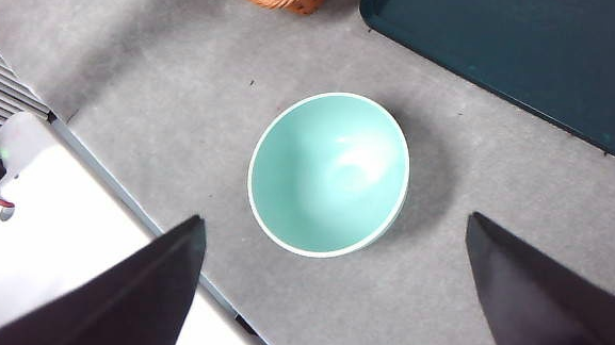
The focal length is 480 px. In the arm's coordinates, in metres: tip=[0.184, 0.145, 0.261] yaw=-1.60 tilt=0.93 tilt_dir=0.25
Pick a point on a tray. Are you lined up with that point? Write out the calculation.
Tray: pixel (519, 20)
Going straight down, the gripper lands at: (459, 325)
Gap right in the image: about 0.075 m
Gap up in the image: about 0.226 m
Image right, in the arm's axes = (cos(yaw), sin(yaw)) = (cos(-1.60), sin(-1.60)) = (-0.029, -1.000)
Image up, in the arm's axes = (-sin(yaw), cos(yaw)) = (1.000, -0.029)
Move = gap right * image right + gap up * image up = 0.075 * (-0.029, -1.000) + 0.226 * (1.000, -0.029) = (0.224, -0.082) m
New position = tip + move = (0.184, 0.145) + (0.224, -0.082) = (0.408, 0.063) m
Distance to move = sqrt(0.224^2 + (-0.082)^2) = 0.239 m
Lined up (within 0.02 m)? 0.239 >= 0.02, so no
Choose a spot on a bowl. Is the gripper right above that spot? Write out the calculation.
Bowl: pixel (329, 171)
Going straight down, the gripper lands at: (459, 325)
Gap right in the image: about -0.087 m
Gap up in the image: about 0.113 m
Image right, in the arm's axes = (cos(yaw), sin(yaw)) = (cos(-1.60), sin(-1.60)) = (-0.029, -1.000)
Image up, in the arm's axes = (-sin(yaw), cos(yaw)) = (1.000, -0.029)
Move = gap right * image right + gap up * image up = -0.087 * (-0.029, -1.000) + 0.113 * (1.000, -0.029) = (0.116, 0.084) m
New position = tip + move = (0.184, 0.145) + (0.116, 0.084) = (0.300, 0.229) m
Distance to move = sqrt(0.116^2 + 0.084^2) = 0.143 m
Lined up (within 0.02 m)? 0.143 >= 0.02, so no
